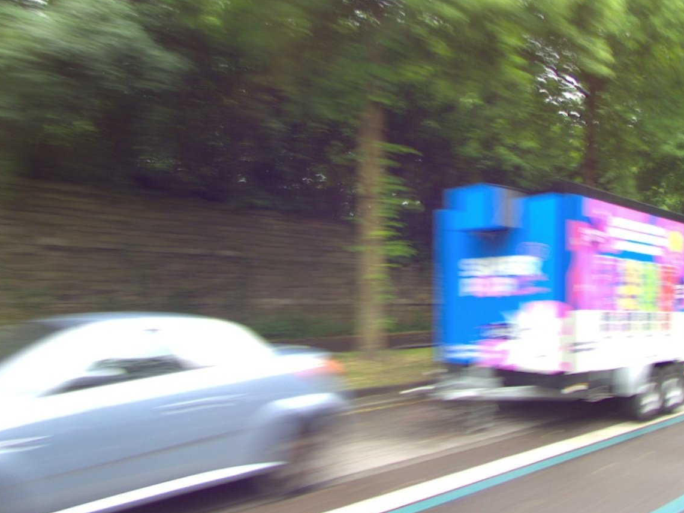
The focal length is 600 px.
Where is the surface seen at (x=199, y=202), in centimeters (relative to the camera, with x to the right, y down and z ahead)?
(-333, -122, 1393)

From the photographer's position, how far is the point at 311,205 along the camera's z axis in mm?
17153

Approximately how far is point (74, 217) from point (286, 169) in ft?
18.8

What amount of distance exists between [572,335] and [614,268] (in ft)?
3.67

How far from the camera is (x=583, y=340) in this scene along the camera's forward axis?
259 inches

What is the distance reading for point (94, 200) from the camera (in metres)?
12.3

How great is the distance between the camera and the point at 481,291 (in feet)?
24.1

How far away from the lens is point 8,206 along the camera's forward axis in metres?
11.2

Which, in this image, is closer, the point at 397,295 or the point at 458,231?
the point at 458,231

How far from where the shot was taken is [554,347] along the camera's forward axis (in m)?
6.58

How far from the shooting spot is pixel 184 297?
13305 millimetres

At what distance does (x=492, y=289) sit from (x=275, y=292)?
8.52m

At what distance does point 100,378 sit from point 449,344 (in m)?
4.45

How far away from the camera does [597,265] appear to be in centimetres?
686

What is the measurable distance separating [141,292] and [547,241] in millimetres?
8863

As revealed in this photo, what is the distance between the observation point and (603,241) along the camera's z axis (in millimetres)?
6990

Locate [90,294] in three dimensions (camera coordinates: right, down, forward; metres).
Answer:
(-5.14, 0.75, 11.98)

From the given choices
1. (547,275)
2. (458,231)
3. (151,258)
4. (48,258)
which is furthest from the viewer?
(151,258)

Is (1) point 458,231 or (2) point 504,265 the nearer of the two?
(2) point 504,265

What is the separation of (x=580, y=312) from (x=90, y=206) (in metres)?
9.79

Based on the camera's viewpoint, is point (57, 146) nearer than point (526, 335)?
No

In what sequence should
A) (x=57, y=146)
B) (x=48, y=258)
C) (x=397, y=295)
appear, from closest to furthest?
1. (x=48, y=258)
2. (x=57, y=146)
3. (x=397, y=295)

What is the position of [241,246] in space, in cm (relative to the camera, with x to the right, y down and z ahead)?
(-246, -22, 1451)
